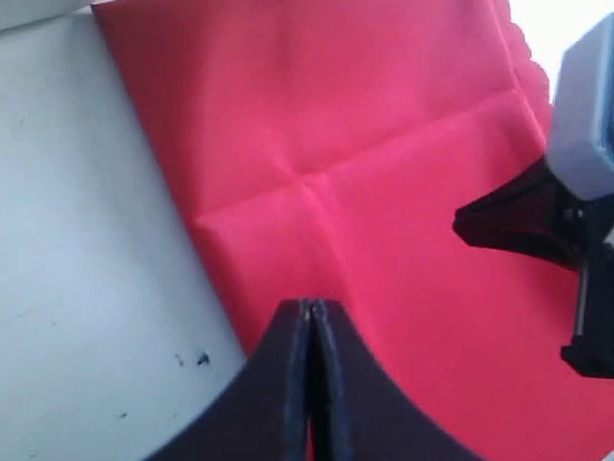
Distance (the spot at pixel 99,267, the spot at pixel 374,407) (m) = 0.27
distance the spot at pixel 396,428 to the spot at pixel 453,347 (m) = 0.33
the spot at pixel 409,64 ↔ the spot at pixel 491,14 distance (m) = 0.08
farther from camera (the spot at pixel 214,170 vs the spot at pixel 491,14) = spot at pixel 491,14
